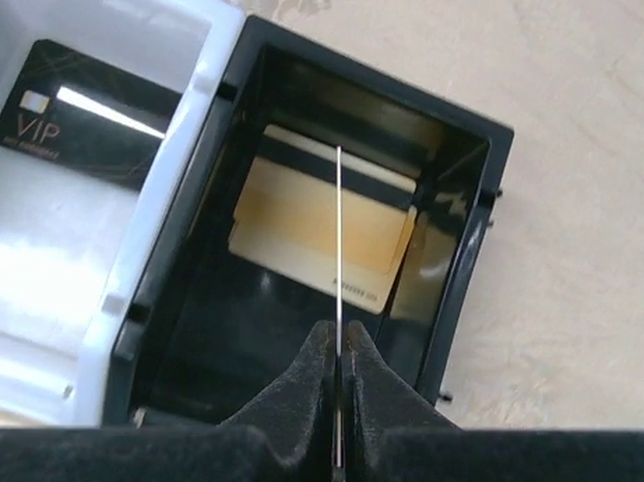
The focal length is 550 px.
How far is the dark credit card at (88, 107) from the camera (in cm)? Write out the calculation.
Real span: about 5.4 cm
Edges: (65, 165), (106, 64)
Span in the image = sqrt((106 - 65)^2 + (165 - 64)^2) = 109 px
Distance = focal length * real span / span in the image = 550 * 5.4 / 109 = 27.2 cm
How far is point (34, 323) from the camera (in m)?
0.26
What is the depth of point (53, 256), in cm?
26.1
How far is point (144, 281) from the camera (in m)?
0.20
